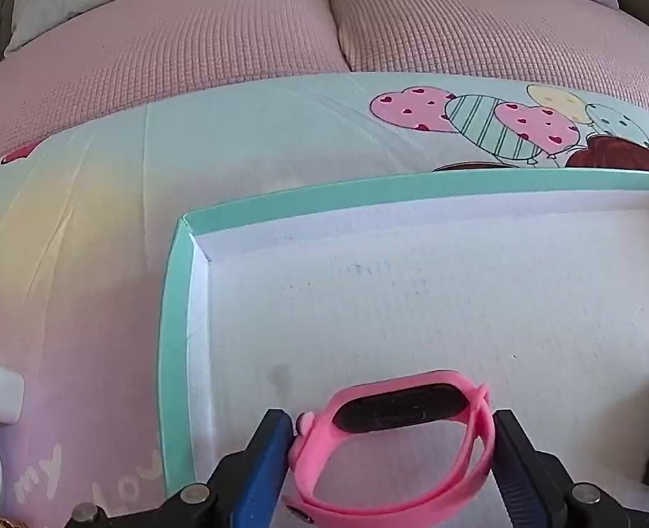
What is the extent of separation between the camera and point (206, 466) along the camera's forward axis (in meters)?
0.12

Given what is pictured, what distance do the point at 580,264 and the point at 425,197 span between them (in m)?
0.08

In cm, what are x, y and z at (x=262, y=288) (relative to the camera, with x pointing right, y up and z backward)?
(-2.6, -1.0, -16.2)

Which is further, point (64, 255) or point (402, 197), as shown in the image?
point (64, 255)

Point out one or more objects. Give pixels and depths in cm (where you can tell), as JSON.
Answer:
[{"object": "teal-rimmed tray", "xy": [178, 363], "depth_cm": 12.6}, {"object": "pink watch band", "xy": [389, 459]}, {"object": "cartoon sheet", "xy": [88, 235], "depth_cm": 19.3}]

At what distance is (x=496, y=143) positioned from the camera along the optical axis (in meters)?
0.21

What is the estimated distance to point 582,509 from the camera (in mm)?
55

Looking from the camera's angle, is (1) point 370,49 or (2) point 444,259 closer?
(2) point 444,259

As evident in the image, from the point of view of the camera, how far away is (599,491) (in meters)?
0.06

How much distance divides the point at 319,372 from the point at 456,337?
5.5cm

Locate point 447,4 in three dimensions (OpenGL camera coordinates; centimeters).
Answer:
(12.9, 31.7, -38.1)

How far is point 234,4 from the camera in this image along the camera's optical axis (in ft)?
1.36

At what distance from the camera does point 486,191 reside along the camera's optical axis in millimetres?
163

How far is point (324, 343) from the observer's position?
0.482 feet

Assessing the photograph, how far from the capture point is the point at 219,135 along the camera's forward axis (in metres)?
0.23

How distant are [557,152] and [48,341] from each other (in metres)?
0.30

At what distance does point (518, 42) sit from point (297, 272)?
363 mm

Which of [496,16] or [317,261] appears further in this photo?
[496,16]
